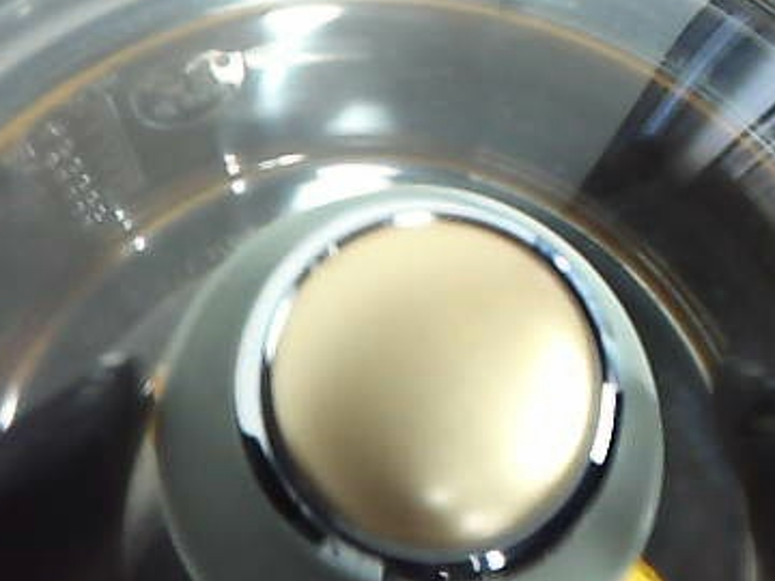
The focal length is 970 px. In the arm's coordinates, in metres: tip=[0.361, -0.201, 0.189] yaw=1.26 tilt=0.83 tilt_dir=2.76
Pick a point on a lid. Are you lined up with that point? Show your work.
Lid: at (181, 100)
Going straight down, the gripper lands at: (428, 385)
Gap right in the picture ≈ -0.050 m
Gap up in the picture ≈ 0.080 m
Picture right, in the arm's axes = (cos(yaw), sin(yaw)) = (cos(1.26), sin(1.26)) = (0.306, 0.952)
Picture up, in the arm's axes = (-sin(yaw), cos(yaw)) = (-0.952, 0.306)
Move = gap right × picture right + gap up × picture up = -0.050 × (0.306, 0.952) + 0.080 × (-0.952, 0.306) = (-0.091, -0.023) m
Goal = tip + move = (0.361, -0.201) + (-0.091, -0.023) = (0.270, -0.224) m
Distance to move = √((-0.091)² + (-0.023)²) = 0.094 m
Lined up (within 0.02 m)? 0.094 ≥ 0.02, so no
